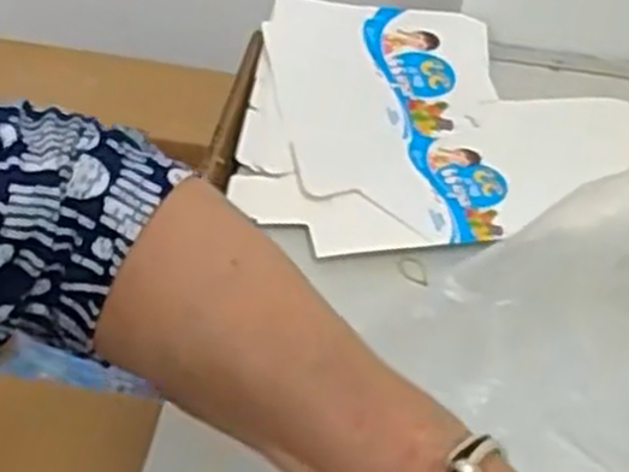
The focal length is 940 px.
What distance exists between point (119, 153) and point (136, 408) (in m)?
0.299

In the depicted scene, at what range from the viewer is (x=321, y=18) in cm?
71.1

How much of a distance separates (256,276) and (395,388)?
60mm

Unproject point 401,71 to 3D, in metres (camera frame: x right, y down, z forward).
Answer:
(0.063, -0.119, 0.674)

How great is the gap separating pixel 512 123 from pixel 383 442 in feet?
1.375

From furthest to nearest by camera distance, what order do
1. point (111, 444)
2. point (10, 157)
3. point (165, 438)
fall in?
point (111, 444) > point (165, 438) > point (10, 157)

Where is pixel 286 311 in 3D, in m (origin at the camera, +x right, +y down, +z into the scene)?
(-0.008, 0.022, 0.286)

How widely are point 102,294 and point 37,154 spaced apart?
5.0 cm

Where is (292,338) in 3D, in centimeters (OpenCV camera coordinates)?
(-0.6, 3.0, 27.9)

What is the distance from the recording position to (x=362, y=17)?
71.2cm

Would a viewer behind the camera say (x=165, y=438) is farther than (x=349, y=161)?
No

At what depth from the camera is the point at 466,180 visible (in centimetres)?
58.6

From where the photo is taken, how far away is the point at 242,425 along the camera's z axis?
29.2 centimetres

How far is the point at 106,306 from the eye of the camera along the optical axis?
1.017 ft

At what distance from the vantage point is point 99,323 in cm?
31.5

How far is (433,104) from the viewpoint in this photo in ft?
2.131

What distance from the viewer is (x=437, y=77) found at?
67.0cm

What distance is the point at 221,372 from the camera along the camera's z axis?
11.23 inches

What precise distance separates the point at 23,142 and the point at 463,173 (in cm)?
33.9

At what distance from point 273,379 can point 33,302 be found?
0.343 feet

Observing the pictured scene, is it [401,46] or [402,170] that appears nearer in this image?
[402,170]

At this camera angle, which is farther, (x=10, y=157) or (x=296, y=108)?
(x=296, y=108)

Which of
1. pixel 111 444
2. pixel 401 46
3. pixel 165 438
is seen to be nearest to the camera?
pixel 165 438
